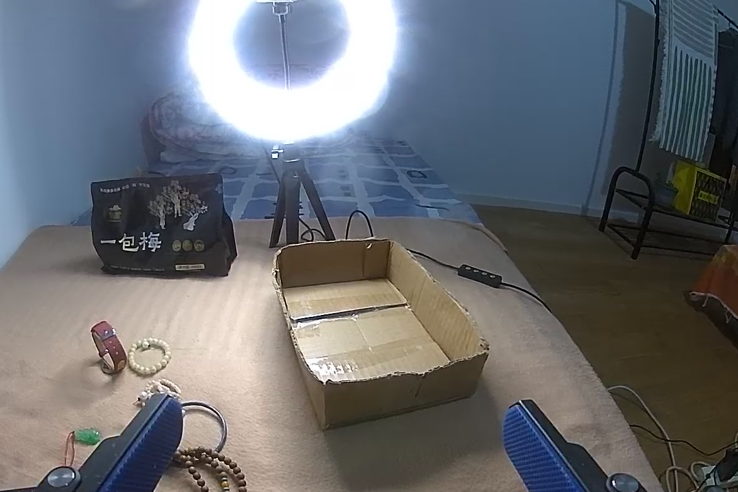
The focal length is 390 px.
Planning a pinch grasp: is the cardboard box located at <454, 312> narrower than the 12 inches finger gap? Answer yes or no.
Yes.
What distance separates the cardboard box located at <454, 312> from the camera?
Roughly 408 millimetres from the viewpoint.
